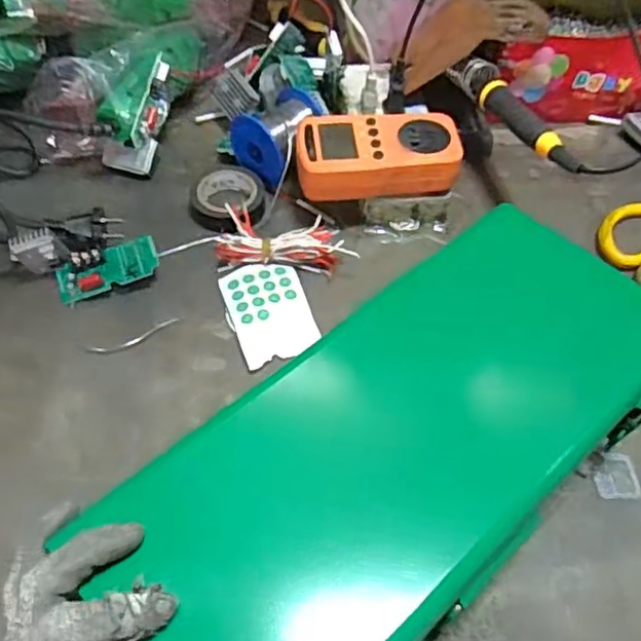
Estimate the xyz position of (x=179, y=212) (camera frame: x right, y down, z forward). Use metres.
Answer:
(-0.122, -0.090, 0.533)

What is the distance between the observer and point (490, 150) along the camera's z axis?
1.951 ft

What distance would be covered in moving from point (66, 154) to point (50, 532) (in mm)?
385

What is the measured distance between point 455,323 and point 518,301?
0.042 meters

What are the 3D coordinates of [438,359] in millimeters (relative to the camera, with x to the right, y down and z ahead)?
(72, 26, 374)

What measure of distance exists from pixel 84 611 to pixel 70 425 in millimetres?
186

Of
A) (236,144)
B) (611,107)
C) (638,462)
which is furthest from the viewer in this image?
(611,107)

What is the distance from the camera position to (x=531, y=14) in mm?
567

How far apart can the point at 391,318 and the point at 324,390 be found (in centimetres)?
6.5

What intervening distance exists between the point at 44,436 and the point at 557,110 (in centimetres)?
53.5

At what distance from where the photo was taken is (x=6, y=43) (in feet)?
1.802

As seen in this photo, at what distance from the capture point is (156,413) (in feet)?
1.355

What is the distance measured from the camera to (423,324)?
0.383m

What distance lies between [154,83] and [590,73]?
387 mm

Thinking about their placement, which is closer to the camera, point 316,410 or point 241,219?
point 316,410

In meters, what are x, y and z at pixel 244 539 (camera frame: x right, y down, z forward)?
(-0.042, 0.121, 0.320)

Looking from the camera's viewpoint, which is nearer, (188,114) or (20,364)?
(20,364)

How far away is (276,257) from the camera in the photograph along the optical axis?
0.490 meters

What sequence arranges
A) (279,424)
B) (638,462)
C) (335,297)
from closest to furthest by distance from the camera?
(279,424), (638,462), (335,297)

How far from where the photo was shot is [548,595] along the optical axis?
35.2cm

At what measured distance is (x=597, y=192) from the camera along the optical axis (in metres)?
0.555

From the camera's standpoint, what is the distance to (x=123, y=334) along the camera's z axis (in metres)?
0.458

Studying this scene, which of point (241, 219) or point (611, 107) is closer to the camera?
point (241, 219)
